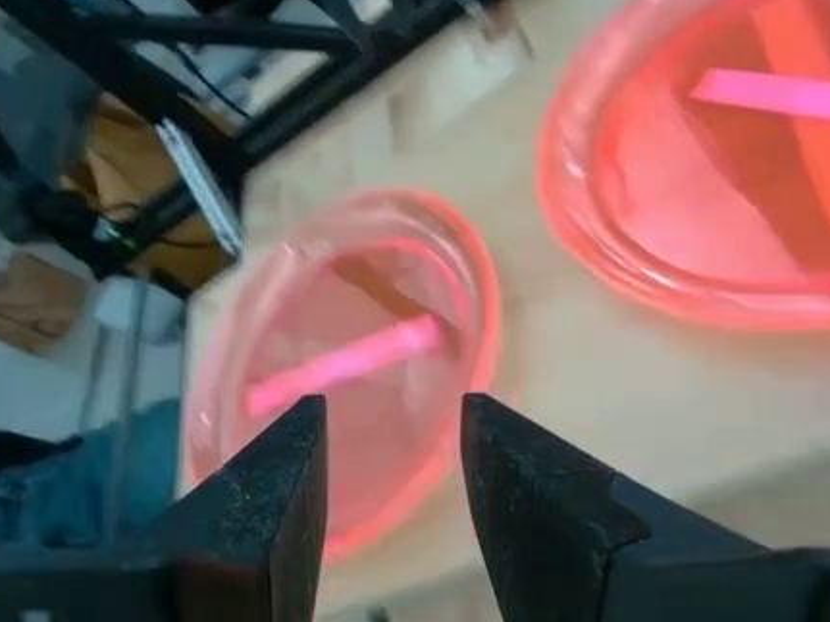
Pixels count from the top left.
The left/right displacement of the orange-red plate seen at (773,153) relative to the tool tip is 12 cm to the right.
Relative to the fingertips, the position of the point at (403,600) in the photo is lower.
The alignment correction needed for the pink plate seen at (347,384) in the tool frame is 1 cm to the left and 6 cm down.
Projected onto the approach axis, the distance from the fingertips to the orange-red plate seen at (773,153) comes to 10 cm.
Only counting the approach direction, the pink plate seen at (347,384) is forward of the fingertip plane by 14 cm.
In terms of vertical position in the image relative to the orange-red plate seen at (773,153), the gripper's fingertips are further down.
